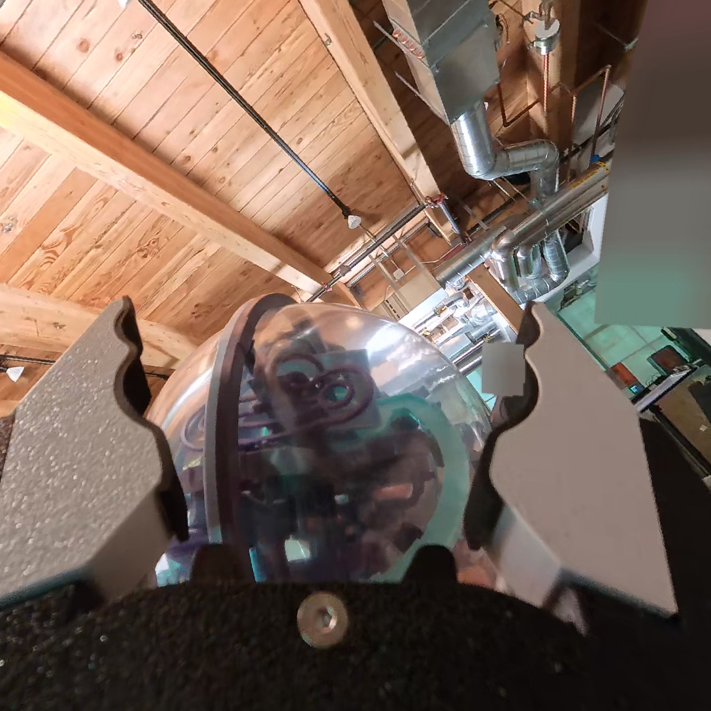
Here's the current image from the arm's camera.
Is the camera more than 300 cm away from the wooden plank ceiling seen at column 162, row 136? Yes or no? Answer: No
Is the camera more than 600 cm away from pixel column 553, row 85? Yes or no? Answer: No
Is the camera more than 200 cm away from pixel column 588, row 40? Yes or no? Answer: Yes
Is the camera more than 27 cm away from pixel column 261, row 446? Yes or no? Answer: No
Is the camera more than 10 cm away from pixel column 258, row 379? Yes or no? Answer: Yes
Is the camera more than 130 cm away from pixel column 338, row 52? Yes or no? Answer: Yes
